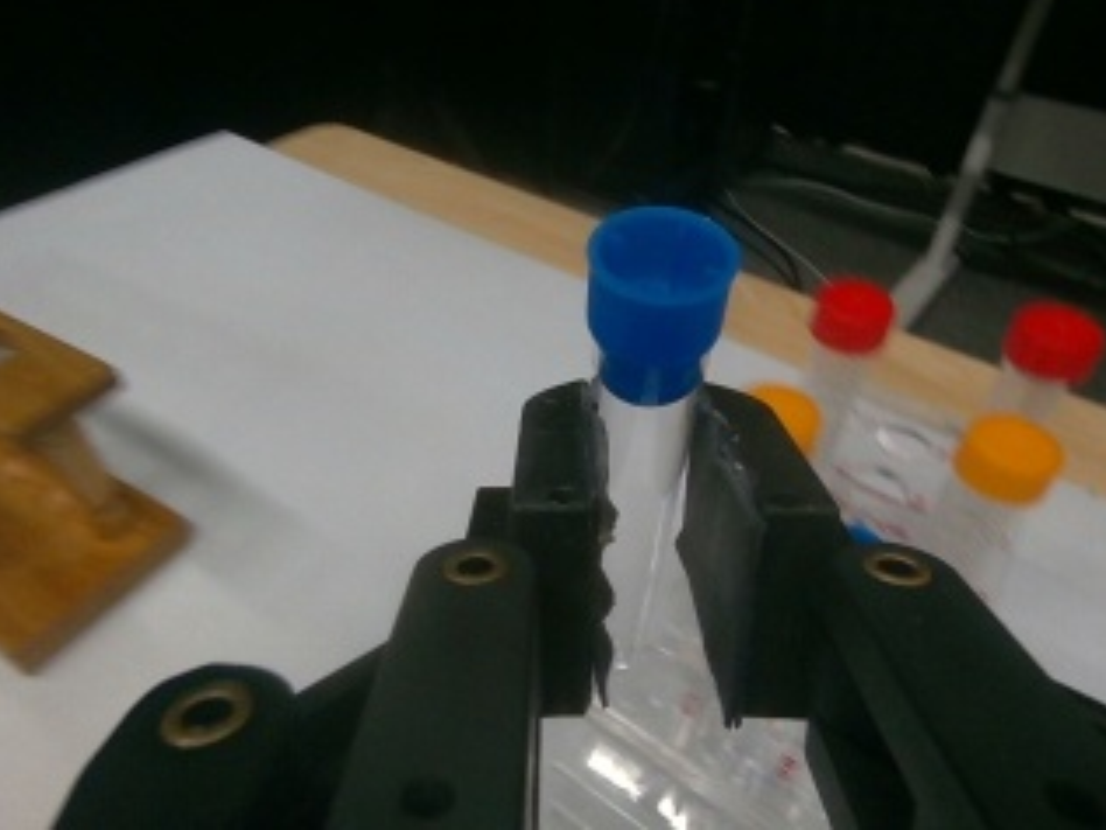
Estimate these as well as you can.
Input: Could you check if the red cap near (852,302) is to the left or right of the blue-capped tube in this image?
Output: right
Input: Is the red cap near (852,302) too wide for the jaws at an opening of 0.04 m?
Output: no
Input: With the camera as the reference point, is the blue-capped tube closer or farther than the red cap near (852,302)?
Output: closer
